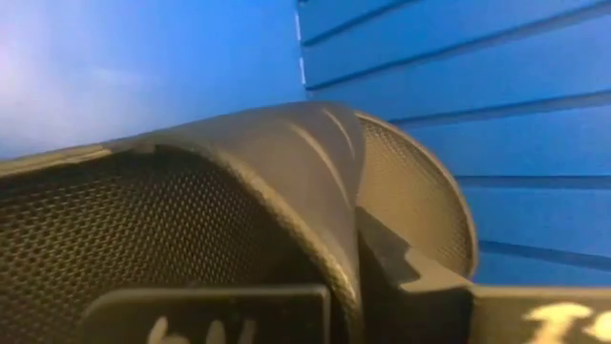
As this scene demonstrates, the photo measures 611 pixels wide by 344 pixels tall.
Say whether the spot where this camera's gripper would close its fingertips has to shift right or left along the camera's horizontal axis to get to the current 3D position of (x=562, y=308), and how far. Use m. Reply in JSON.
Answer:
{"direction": "right", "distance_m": 0.019}

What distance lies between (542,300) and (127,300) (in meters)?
0.05

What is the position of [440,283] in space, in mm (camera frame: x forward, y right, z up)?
(55, 25, -20)

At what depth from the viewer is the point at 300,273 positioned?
6.0 cm

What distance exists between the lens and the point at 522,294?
1.34 inches

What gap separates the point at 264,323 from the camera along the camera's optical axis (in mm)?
36

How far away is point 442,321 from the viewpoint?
4.0 centimetres

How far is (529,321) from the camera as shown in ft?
0.12

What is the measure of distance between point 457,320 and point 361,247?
1.50 inches

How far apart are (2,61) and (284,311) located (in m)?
0.19

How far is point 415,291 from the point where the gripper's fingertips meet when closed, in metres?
0.06

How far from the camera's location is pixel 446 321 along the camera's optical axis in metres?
0.04

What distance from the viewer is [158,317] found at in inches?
1.41

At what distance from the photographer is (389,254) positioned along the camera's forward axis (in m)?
0.07

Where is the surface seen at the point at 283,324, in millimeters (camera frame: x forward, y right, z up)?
(36, -3, -18)

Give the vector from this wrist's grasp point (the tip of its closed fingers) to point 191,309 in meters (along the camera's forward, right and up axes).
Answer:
(-0.074, -0.024, 0.003)

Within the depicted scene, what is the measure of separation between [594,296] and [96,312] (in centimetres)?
5.7

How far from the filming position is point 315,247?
0.06 metres

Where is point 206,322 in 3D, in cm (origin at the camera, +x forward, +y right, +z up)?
(3.6, -1.2, -1.8)

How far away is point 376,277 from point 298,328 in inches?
1.25
